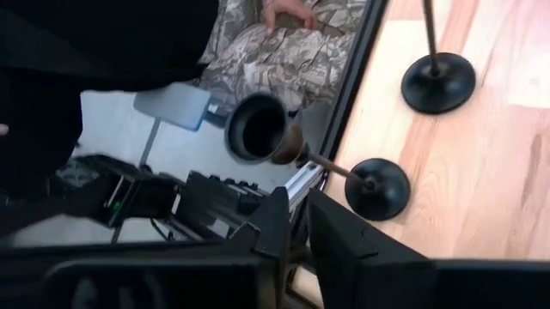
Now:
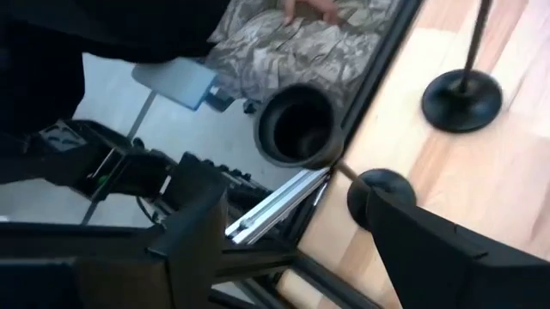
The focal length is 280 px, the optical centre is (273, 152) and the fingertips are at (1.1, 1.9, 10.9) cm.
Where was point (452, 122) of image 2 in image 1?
[432, 104]
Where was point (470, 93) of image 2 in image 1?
[442, 75]
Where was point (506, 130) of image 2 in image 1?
[484, 104]
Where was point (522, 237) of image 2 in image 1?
[514, 204]
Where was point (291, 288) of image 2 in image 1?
[305, 284]
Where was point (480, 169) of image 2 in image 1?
[465, 145]
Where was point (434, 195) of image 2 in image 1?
[425, 176]
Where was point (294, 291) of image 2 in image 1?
[308, 287]
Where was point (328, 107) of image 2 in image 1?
[282, 109]
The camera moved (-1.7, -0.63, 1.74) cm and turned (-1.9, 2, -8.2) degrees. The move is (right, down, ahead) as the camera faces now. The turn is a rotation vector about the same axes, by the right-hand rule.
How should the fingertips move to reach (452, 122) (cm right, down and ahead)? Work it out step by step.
In image 1: (432, 104)
Lens distortion: small
With the camera's turn undone = (432, 104) rotated by (1.9, -2, 8.2) degrees = (426, 118)
Shift in x = 426 - 452 = -26 px
Pixels from centre = 426 - 273 = 153 px
Depth = (focal length * move right - pixels from centre * move ahead) / shift = (280 * (-1.7) - 153 * 1.74) / (-26) = (-476 - 266.22) / (-26) = -742.22 / (-26) = 28.5 cm
Right of the camera ≈ 18.4 cm
Down from the camera ≈ -3.1 cm
Offset = (right, down, depth) - fingertips = (18.4, -3.1, 28.5) - (1.1, 1.9, 10.9) = (17.3, -5.0, 17.6) cm
If I closed now, would that point be between the fingertips? no
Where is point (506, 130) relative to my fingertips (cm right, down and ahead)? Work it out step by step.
In image 1: (484, 104)
Lens distortion: small
With the camera's turn undone = (484, 104) rotated by (1.9, -2, 8.2) degrees = (475, 125)
Shift in x = 475 - 506 = -31 px
Pixels from centre = 475 - 273 = 202 px
Depth = (focal length * move right - pixels from centre * move ahead) / shift = (280 * (-1.7) - 202 * 1.74) / (-31) = (-476 - 351.48) / (-31) = -827.48 / (-31) = 26.7 cm
Right of the camera ≈ 22.5 cm
Down from the camera ≈ -2.1 cm
Offset = (right, down, depth) - fingertips = (22.5, -2.1, 26.7) - (1.1, 1.9, 10.9) = (21.4, -4.0, 15.8) cm
If I closed now, would that point be between the fingertips? no
